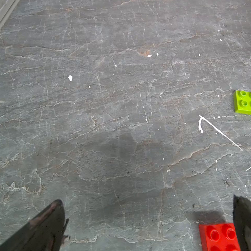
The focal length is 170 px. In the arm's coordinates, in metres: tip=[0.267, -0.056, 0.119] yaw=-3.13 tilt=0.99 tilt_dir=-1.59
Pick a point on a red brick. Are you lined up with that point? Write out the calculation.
Red brick: at (220, 250)
Going straight down, the gripper lands at: (145, 217)
Gap right in the image ≈ 0.071 m
Gap up in the image ≈ -0.026 m
Image right, in the arm's axes = (cos(yaw), sin(yaw)) = (cos(-3.13), sin(-3.13)) = (-1.000, -0.012)
Image up, in the arm's axes = (-sin(yaw), cos(yaw)) = (0.012, -1.000)
Move = gap right × image right + gap up × image up = 0.071 × (-1.000, -0.012) + (-0.026) × (0.012, -1.000) = (-0.071, 0.025) m
Target = tip + move = (0.267, -0.056) + (-0.071, 0.025) = (0.196, -0.031) m
Distance to move = √((-0.071)² + 0.025²) = 0.075 m
Lined up (within 0.02 m)? 0.075 ≥ 0.02, so no
